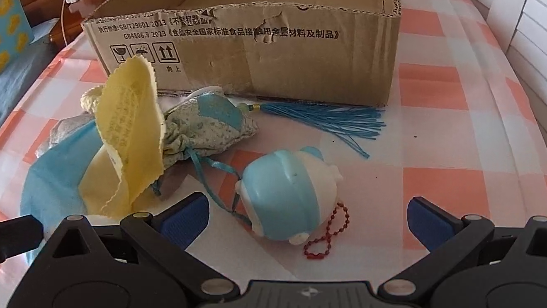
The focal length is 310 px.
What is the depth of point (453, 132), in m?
0.20
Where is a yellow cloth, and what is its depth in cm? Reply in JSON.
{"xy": [129, 123], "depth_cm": 13.8}
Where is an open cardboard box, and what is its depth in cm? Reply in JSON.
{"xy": [254, 48], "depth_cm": 19.6}
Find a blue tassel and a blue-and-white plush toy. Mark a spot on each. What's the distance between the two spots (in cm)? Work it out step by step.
Blue tassel: pixel (318, 117), depth ~ 22.1 cm
Blue-and-white plush toy: pixel (291, 194), depth ~ 13.6 cm
Difference in the image plane ~ 4.0 cm
Depth difference = 22.1 - 13.6 = 8.5 cm
Distance = sqrt(difference in the image plane**2 + depth difference**2) = sqrt(4.0**2 + 8.5**2) = 9.4 cm
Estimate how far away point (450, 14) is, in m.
0.33
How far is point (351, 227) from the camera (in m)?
0.17
